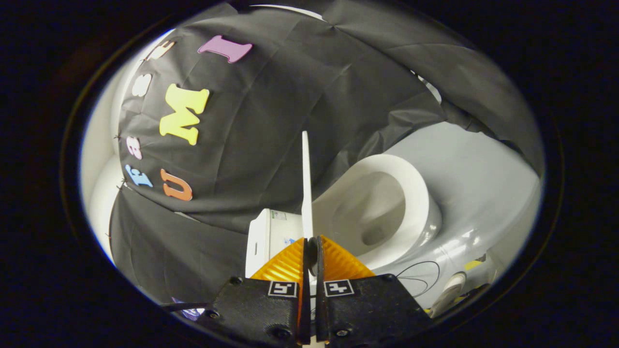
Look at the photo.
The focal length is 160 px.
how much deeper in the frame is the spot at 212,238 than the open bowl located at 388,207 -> 0.619 meters.
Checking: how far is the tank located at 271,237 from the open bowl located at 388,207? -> 0.455 meters.
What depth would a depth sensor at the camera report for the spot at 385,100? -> 0.764 meters.
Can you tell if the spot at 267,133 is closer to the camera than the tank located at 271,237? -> No.
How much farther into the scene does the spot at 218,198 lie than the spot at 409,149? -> 0.305 meters.
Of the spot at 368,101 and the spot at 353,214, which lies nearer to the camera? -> The spot at 353,214.
